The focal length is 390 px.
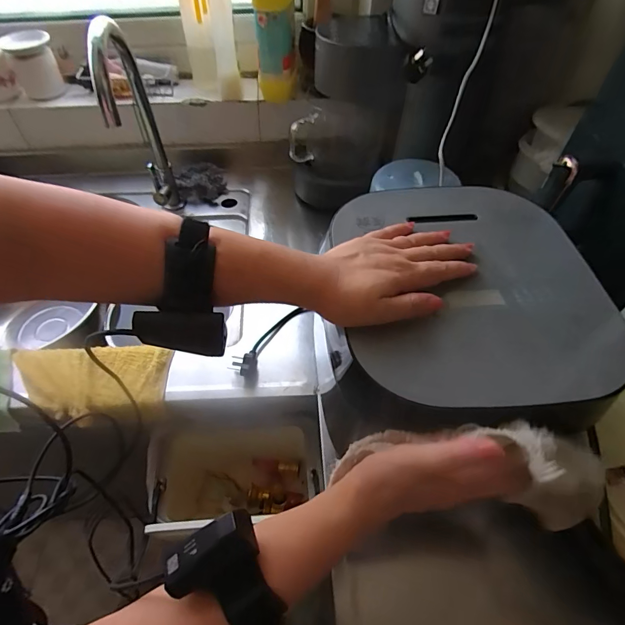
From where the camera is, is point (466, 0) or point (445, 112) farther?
point (445, 112)

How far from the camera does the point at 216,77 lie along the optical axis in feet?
2.695

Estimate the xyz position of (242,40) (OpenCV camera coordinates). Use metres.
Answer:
(-0.144, -0.538, 0.841)

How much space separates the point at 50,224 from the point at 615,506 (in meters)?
0.509

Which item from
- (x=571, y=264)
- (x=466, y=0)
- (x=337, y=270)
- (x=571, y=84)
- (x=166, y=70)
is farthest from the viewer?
(x=166, y=70)

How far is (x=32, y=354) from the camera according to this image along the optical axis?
56.5 cm

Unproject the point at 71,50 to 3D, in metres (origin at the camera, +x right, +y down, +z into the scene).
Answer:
(-0.486, -0.519, 0.819)

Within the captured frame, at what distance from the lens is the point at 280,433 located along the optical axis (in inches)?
25.40

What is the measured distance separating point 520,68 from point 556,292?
18.39 inches

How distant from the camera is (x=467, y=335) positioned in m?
0.338

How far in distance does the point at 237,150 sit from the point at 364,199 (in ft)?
1.667

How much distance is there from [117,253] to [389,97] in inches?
20.69

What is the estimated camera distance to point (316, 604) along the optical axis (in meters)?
1.093

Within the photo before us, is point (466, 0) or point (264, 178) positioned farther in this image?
point (264, 178)

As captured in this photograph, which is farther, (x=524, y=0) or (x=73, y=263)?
(x=524, y=0)

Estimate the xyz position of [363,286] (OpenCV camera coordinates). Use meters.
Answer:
(0.041, -0.019, 0.327)

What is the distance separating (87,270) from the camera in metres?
0.272

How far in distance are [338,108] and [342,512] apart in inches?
26.17

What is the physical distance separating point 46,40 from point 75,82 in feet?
0.249

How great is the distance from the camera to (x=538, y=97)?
728mm

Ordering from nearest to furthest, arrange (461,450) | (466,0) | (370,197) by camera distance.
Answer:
(461,450), (370,197), (466,0)

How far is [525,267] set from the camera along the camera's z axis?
1.282 feet

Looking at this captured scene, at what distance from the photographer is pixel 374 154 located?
2.487 feet
